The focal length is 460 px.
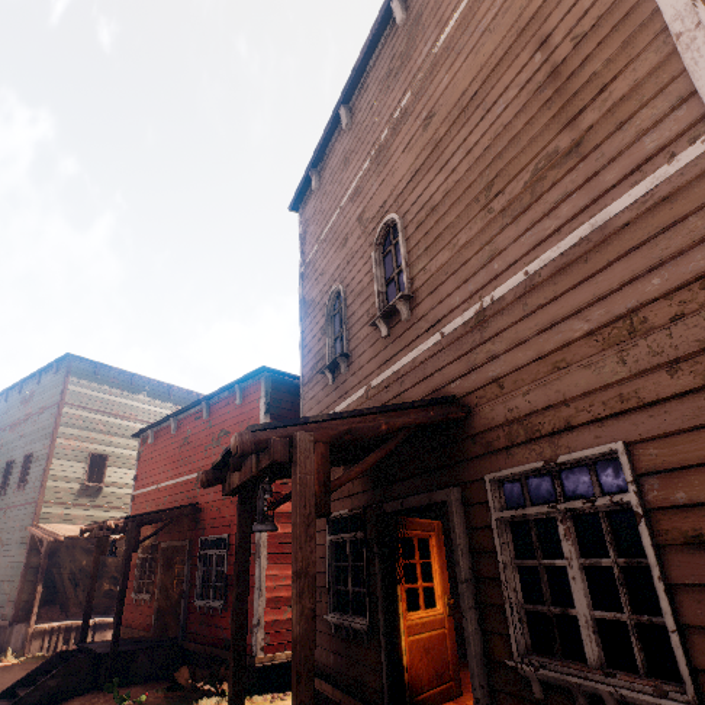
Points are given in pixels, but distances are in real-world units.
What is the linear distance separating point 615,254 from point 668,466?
5.01 feet

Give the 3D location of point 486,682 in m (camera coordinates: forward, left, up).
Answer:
(4.16, -1.14, -2.86)

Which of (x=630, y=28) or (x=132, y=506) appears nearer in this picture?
(x=630, y=28)

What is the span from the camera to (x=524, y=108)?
475 centimetres

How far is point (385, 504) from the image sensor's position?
233 inches

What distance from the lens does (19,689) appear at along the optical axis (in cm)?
943

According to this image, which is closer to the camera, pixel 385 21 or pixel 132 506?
pixel 385 21

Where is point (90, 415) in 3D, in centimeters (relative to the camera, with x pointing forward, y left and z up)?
(1937, 1150, -276)

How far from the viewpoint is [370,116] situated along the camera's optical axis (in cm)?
835

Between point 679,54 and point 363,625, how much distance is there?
651 cm

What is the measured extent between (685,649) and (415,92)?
690 cm

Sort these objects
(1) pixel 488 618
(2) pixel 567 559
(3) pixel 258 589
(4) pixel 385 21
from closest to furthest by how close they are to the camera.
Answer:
1. (2) pixel 567 559
2. (1) pixel 488 618
3. (4) pixel 385 21
4. (3) pixel 258 589

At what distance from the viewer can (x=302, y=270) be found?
36.1 ft

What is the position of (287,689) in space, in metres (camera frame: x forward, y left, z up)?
(9.47, 1.36, -6.92)

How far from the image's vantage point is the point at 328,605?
23.6 feet

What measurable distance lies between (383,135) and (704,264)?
19.0ft

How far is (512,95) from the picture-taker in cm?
490

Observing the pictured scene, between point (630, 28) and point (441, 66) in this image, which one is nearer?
point (630, 28)

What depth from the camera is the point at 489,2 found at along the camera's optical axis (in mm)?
5498

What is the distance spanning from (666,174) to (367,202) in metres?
5.17

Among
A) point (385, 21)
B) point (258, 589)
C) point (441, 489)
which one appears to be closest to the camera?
point (441, 489)

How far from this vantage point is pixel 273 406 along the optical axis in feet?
37.5

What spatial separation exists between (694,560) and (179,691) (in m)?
10.1
